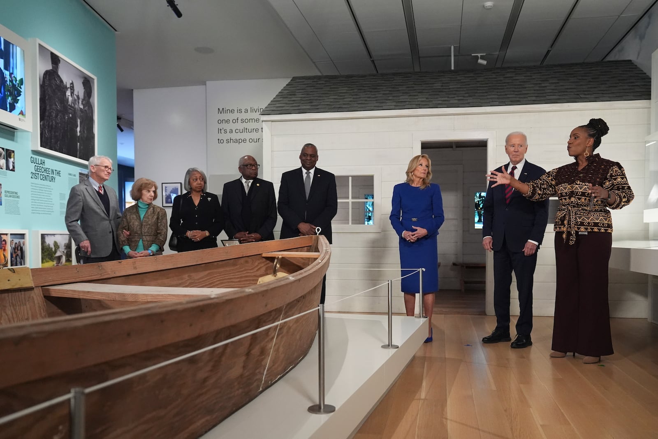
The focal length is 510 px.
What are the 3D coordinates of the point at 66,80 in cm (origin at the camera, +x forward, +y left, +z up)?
(536, 278, 147)

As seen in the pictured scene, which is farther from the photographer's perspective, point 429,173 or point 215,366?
point 429,173

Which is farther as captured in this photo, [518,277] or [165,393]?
[518,277]

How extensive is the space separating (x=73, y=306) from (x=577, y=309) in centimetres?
330

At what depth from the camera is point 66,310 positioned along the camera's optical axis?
2135mm

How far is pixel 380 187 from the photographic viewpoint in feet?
20.9

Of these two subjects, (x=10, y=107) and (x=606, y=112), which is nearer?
(x=10, y=107)

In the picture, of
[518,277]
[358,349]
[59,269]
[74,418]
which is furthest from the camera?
[518,277]

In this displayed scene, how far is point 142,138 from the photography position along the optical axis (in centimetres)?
885

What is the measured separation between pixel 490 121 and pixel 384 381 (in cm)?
448

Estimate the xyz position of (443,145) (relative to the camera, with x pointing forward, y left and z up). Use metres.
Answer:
(9.38, -2.12, 1.37)

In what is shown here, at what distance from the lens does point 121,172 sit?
61.5 feet

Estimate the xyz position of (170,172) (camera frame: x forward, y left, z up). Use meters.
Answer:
(8.80, 2.74, 0.81)

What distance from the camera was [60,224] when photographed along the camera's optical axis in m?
5.34

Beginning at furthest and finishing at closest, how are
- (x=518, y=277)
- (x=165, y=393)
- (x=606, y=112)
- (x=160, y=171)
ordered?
(x=160, y=171), (x=606, y=112), (x=518, y=277), (x=165, y=393)

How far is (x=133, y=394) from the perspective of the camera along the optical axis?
3.92ft

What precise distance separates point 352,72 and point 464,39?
183 cm

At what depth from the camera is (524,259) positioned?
413 centimetres

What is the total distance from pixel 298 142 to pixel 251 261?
348 centimetres

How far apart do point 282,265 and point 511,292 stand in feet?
12.2

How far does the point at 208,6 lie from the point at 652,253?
5.37 meters

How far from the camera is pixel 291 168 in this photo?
21.4 feet

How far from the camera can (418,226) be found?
4.31 metres
